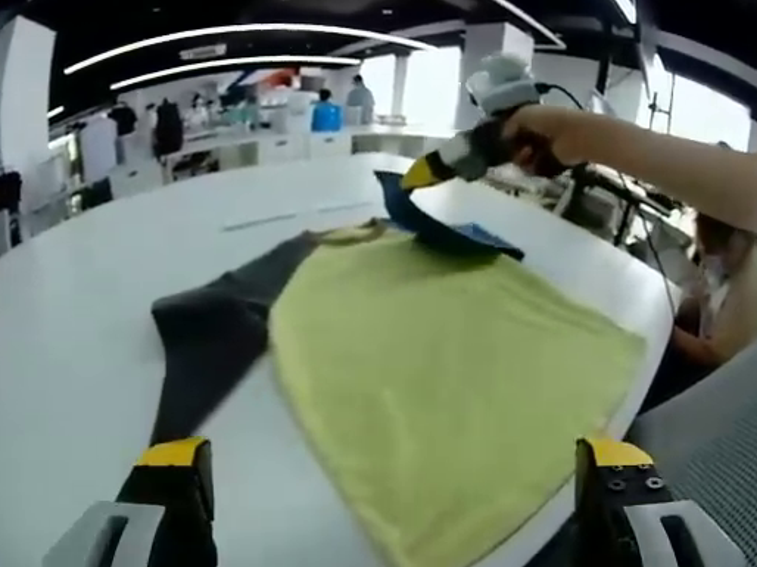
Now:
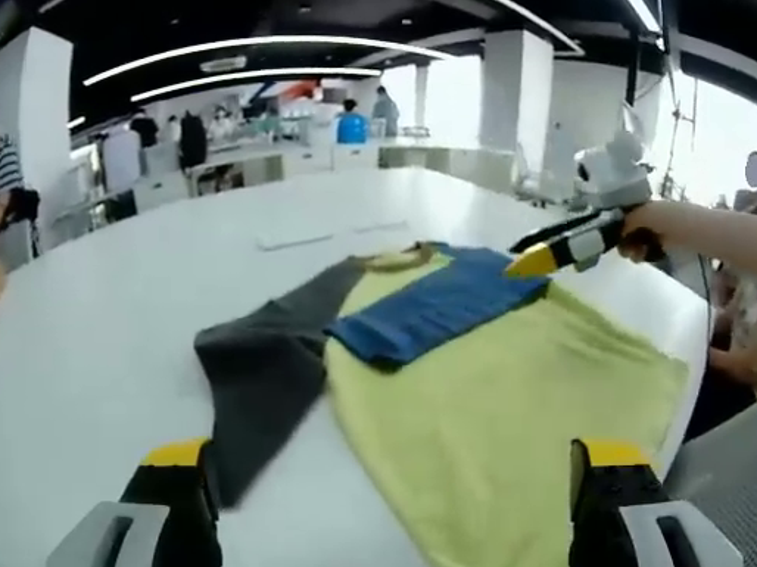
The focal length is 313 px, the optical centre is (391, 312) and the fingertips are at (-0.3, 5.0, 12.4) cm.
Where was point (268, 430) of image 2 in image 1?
[210, 386]
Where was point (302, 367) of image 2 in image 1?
[247, 329]
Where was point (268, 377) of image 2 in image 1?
[215, 338]
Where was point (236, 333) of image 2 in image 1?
[190, 300]
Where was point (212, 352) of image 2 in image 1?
[167, 316]
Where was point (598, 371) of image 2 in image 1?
[548, 342]
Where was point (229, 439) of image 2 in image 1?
[175, 394]
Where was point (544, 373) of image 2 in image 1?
[491, 341]
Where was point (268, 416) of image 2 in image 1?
[211, 373]
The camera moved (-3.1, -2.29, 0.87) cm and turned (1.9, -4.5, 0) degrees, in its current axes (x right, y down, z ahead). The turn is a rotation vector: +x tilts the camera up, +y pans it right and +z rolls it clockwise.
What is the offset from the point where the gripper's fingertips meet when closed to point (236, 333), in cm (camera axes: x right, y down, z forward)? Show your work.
In image 1: (190, 300)
Lens distortion: too large to triangulate
Estimated depth ≈ 25.0 cm
Right of the camera ≈ -13.6 cm
Down from the camera ≈ 1.8 cm
Offset = (right, down, depth) - fingertips = (-13.6, 1.8, 25.0) - (-0.3, 5.0, 12.4) = (-13.3, -3.2, 12.6) cm
Between the fingers? no
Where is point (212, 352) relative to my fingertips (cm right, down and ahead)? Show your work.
In image 1: (167, 316)
Lens distortion: too large to triangulate
Estimated depth ≈ 23.2 cm
Right of the camera ≈ -15.1 cm
Down from the camera ≈ 3.4 cm
Offset = (right, down, depth) - fingertips = (-15.1, 3.4, 23.2) - (-0.3, 5.0, 12.4) = (-14.8, -1.6, 10.8) cm
Between the fingers? no
